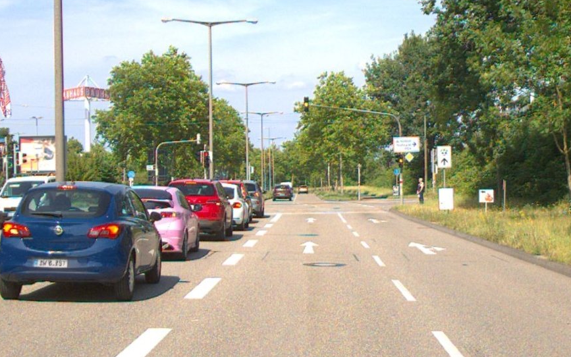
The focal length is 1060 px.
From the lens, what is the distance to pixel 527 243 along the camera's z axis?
22864mm

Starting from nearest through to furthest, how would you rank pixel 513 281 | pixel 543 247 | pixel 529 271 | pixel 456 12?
pixel 513 281
pixel 529 271
pixel 543 247
pixel 456 12

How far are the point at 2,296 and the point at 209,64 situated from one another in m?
46.1

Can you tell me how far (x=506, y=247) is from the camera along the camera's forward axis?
2428 centimetres

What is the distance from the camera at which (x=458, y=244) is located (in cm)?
2760

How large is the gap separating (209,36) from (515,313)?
4843cm

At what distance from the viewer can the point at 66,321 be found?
1171 cm

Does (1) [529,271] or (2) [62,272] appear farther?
(1) [529,271]

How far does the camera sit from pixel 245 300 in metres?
14.0

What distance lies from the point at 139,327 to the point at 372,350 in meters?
2.72

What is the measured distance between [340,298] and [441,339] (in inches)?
152

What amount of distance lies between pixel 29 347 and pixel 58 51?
14.9 metres

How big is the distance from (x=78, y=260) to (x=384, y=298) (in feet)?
13.3

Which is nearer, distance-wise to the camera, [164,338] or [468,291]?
[164,338]

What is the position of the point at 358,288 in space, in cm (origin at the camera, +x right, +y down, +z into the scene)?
(109, 155, 1578)

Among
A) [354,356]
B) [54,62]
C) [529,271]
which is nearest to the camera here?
[354,356]

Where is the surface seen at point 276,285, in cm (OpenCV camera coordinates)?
(-13, 154, 1601)

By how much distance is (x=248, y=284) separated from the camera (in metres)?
16.2

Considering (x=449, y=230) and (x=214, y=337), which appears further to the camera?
(x=449, y=230)

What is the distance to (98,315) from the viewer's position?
40.6 ft

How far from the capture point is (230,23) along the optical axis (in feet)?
196

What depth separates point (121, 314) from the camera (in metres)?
12.4

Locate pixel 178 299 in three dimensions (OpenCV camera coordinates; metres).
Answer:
(-1.40, 1.52, 14.06)
